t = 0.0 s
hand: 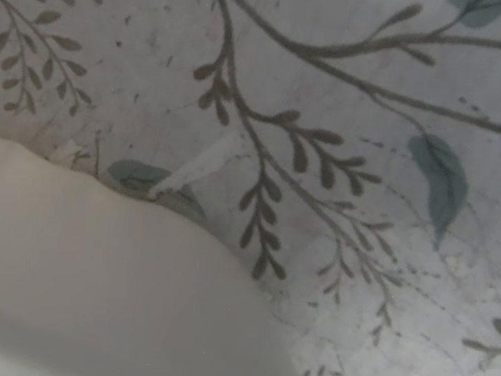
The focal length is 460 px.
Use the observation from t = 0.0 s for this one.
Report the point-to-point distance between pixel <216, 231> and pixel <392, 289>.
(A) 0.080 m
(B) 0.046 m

(B)

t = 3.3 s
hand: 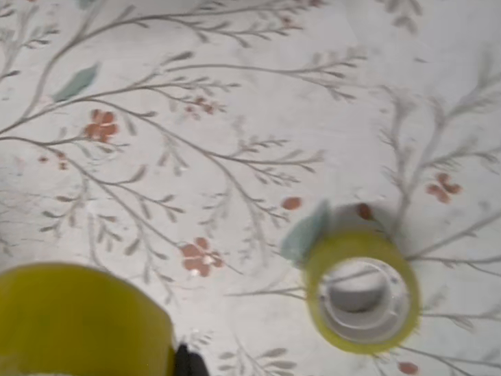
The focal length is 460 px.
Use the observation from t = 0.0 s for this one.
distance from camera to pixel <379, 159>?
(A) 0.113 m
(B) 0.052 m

(A)

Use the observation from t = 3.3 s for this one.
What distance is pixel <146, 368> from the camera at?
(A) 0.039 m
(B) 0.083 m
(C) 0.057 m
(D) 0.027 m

(B)

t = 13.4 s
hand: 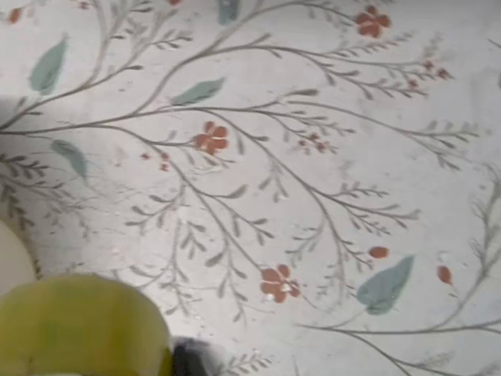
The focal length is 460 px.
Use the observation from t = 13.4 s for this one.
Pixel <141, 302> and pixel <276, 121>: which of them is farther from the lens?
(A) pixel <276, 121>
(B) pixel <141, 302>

(A)

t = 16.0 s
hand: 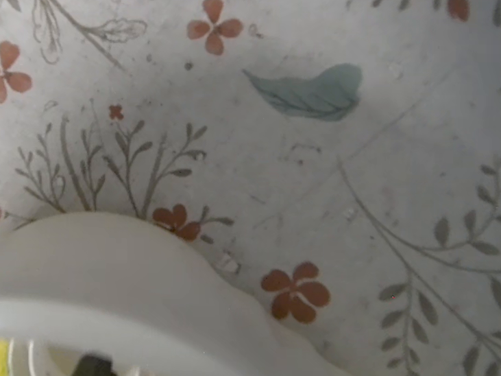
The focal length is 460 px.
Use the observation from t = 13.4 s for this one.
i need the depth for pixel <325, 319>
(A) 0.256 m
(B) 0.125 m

(A)

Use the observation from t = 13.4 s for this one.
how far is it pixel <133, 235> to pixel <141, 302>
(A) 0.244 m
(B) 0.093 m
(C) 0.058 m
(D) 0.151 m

(D)

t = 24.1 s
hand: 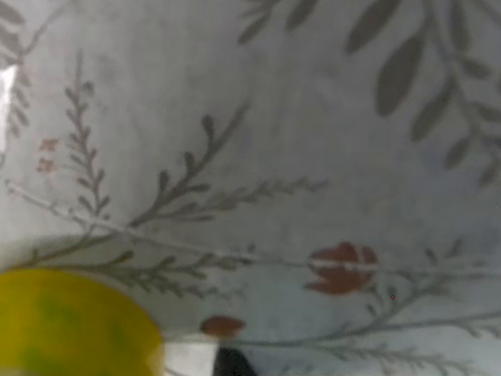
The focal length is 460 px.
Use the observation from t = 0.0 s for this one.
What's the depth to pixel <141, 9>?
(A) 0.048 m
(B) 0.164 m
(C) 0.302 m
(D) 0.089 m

(D)

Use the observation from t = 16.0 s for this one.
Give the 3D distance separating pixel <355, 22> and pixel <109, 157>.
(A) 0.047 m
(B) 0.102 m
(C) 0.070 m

(C)

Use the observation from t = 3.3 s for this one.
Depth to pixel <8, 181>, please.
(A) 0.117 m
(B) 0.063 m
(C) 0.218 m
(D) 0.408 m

(C)

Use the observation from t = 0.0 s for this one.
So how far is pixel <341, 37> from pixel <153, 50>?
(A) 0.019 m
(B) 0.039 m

(B)

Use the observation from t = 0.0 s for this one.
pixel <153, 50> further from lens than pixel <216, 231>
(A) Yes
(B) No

(B)

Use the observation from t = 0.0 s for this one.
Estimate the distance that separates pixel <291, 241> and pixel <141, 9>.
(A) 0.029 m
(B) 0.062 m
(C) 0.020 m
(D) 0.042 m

(B)

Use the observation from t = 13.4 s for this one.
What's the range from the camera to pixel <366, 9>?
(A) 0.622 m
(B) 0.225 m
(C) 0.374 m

(B)

